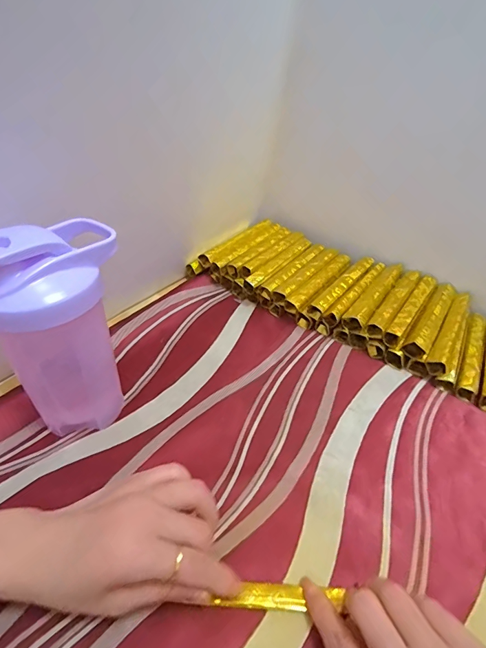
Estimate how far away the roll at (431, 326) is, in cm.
43.4
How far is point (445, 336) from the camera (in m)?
0.411
